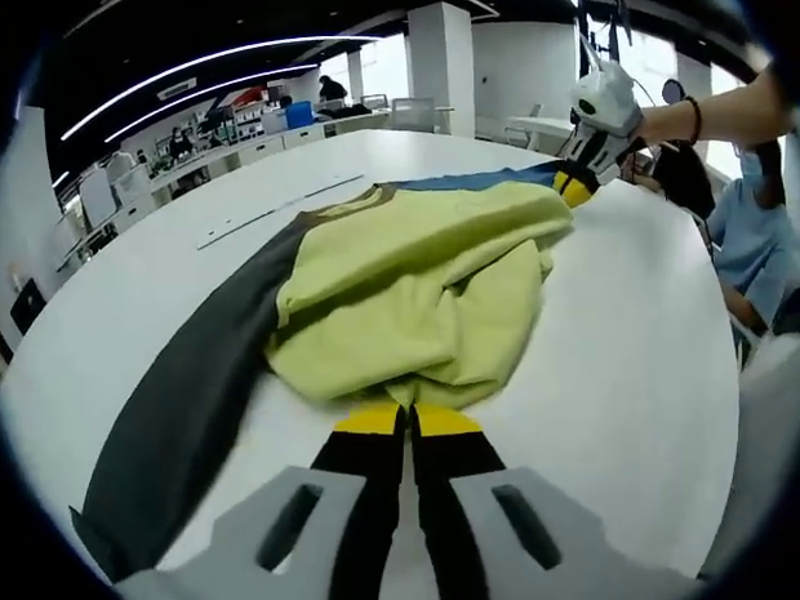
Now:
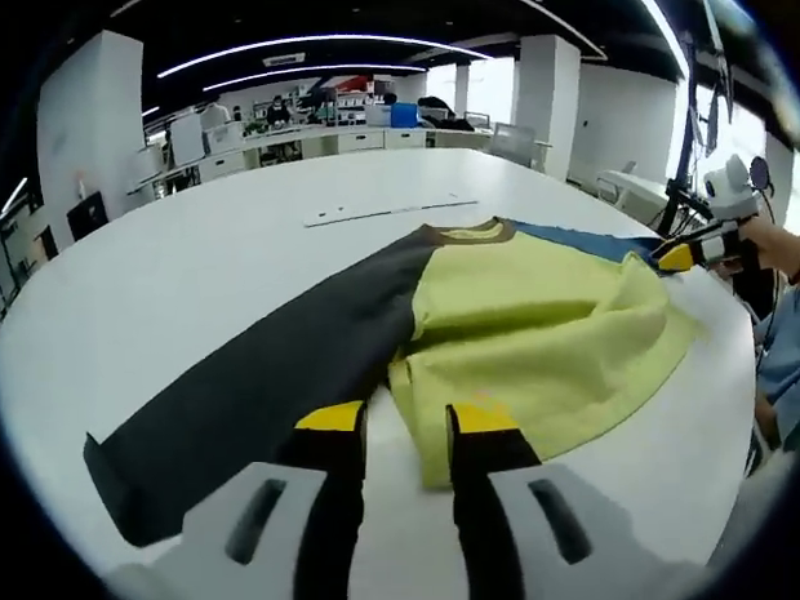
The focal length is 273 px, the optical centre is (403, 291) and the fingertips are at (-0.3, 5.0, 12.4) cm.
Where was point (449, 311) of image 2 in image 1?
[315, 289]
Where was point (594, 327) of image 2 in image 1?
[473, 259]
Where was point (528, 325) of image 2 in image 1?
[401, 278]
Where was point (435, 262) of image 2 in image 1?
[306, 244]
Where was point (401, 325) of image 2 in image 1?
[267, 317]
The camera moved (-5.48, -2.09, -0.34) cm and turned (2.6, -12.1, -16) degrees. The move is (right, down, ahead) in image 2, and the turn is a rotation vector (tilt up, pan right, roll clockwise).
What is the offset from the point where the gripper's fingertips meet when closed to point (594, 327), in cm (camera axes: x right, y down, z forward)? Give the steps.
Match in image 1: (473, 259)
Lens distortion: too large to triangulate
Depth ~ 16.2 cm
Right of the camera ~ 13.9 cm
Down from the camera ~ 2.6 cm
From the fingertips = (right, down, depth) - fingertips = (13.9, 2.6, 16.2) - (-0.3, 5.0, 12.4) = (14.2, -2.4, 3.8) cm
Between the fingers? no
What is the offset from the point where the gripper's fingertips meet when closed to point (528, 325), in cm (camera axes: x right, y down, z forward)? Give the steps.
Match in image 1: (401, 278)
Lens distortion: too large to triangulate
Depth ~ 18.9 cm
Right of the camera ~ 9.4 cm
Down from the camera ~ 2.5 cm
From the fingertips = (right, down, depth) - fingertips = (9.4, 2.5, 18.9) - (-0.3, 5.0, 12.4) = (9.7, -2.5, 6.5) cm
Between the fingers? no
